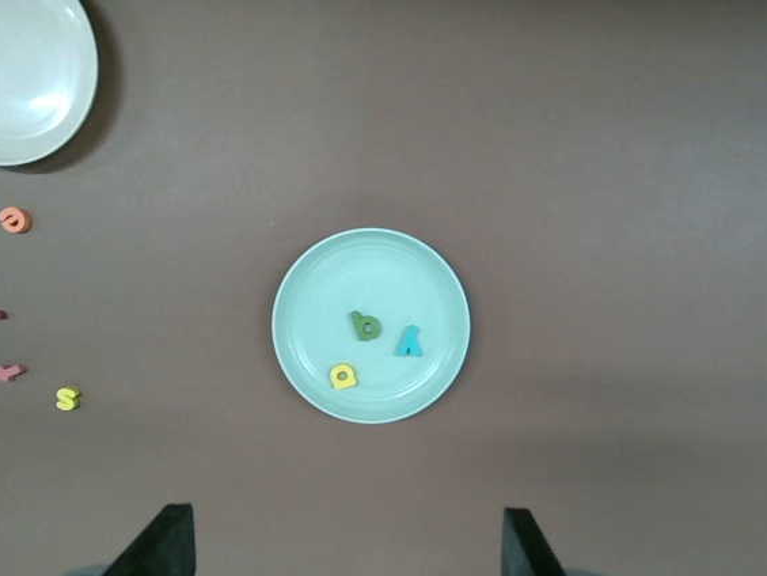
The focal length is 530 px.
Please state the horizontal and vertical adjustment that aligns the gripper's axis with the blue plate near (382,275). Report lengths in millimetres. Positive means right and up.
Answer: 9, 70
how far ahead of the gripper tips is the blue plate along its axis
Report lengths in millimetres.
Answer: 386
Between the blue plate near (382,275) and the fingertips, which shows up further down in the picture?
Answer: the fingertips
